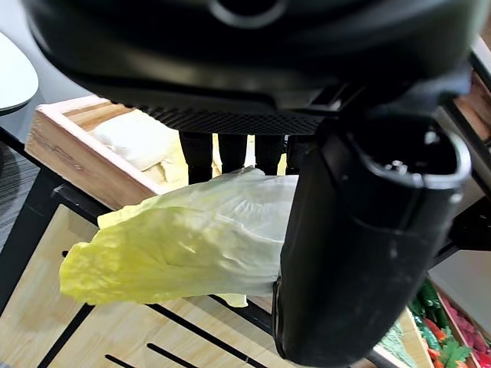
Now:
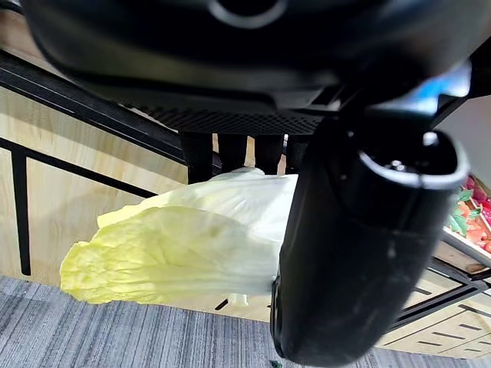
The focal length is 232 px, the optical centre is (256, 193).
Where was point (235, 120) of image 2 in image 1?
on the gripper
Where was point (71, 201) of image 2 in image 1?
[120, 323]
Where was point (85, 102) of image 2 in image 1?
hidden
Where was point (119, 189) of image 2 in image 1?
[166, 321]
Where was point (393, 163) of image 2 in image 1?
on the gripper
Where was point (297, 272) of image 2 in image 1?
on the gripper
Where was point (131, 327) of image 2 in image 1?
out of view
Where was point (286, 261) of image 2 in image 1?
on the gripper
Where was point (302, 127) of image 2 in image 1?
on the gripper
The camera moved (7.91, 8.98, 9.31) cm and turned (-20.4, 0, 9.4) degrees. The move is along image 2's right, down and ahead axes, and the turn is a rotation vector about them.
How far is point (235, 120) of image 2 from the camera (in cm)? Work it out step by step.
Match in image 1: it moves with the camera, so can't triangulate
Depth by eye ≈ 7.8 cm
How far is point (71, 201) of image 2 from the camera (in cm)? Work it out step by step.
Match in image 1: (120, 323)
Lens distortion: small
Without the rotation = (120, 323) rotated by (20.4, 0, -9.4) degrees = (151, 246)
Disparity in x = 151 - 71 = 80 px
Pixels from centre = 151 - 256 = -105 px
Depth = (focal length · move right - pixels from centre · move ahead) / disparity = (232 · 7.91 - (-105) · 9.31) / 80 = (1835.12 - (-977.55)) / 80 = 2812.67 / 80 = 35.2 cm
